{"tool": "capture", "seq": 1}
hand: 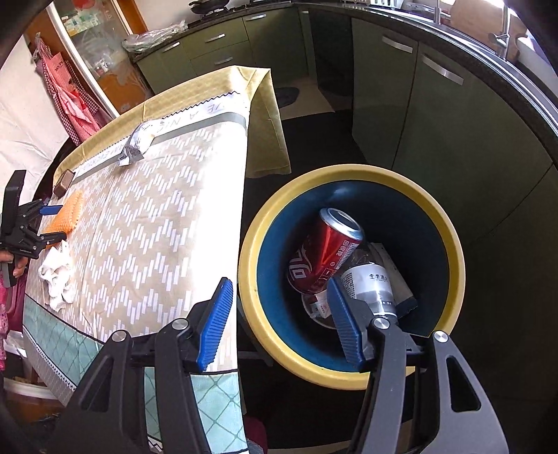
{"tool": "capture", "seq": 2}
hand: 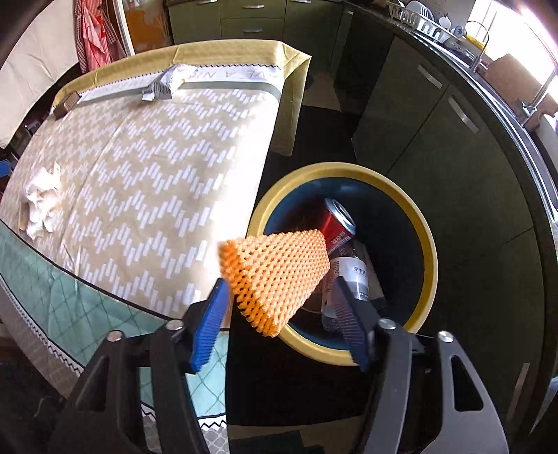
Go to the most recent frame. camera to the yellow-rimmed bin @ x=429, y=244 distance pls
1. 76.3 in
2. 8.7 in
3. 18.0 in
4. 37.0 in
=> 2.
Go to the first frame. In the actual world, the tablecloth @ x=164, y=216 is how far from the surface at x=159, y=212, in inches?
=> 0.4 in
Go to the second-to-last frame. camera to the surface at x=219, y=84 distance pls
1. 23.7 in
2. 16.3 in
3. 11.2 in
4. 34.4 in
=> 3.
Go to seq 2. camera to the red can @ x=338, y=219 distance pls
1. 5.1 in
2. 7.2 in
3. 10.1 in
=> 3.
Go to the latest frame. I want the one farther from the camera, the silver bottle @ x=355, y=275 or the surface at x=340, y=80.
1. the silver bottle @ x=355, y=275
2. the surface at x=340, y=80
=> 2.
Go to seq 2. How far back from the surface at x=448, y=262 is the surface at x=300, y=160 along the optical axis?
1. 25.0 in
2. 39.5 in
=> 1.
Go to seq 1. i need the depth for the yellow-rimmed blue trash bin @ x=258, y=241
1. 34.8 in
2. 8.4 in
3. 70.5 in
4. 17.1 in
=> 2.
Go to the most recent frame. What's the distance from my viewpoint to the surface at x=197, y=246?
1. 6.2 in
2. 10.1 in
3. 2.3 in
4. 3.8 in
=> 1.
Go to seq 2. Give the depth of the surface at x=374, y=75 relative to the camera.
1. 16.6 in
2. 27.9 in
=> 2.
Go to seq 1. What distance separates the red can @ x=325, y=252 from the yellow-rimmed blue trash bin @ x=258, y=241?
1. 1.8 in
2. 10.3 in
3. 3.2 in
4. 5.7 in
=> 3.
